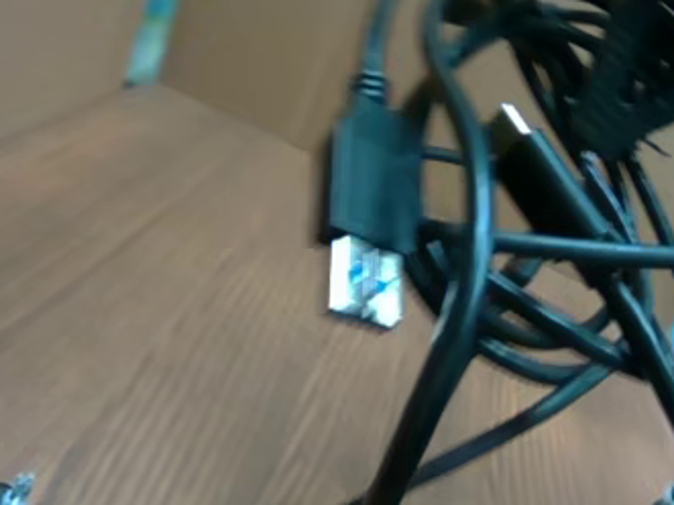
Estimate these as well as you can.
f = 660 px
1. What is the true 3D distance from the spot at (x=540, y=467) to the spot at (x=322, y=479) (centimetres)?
21.5 cm
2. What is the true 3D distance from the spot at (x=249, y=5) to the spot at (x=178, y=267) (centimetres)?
43.5 cm
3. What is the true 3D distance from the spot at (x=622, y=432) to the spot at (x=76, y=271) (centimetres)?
54.2 cm
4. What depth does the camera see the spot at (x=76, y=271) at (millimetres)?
550 mm
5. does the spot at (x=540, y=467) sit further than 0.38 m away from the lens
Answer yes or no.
yes
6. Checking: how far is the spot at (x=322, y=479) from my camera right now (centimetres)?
46.1 cm
